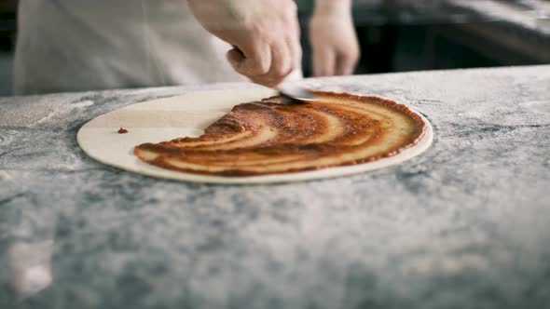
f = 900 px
Q1. Guess the length of the pizza dough located at 195,125. (in inches)
A1. 12.6 inches.

Q2. Tell me the distance from the viewpoint to the metal spoon located at 295,92. (in inches)
A2. 35.5 inches.

